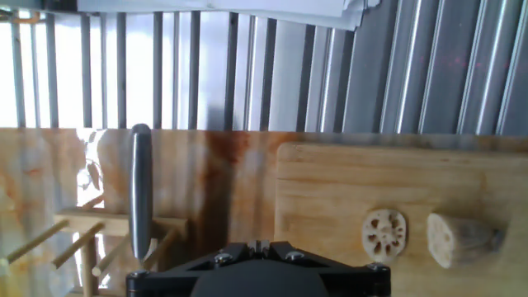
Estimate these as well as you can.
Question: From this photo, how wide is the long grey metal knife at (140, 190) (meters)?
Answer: It's about 0.019 m across.

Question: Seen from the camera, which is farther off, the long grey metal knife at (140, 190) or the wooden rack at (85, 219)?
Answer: The farther one is the wooden rack.

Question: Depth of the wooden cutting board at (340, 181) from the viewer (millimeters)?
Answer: Depth: 395 mm.

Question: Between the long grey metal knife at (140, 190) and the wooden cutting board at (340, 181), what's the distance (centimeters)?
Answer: I'd say 20.0 cm.

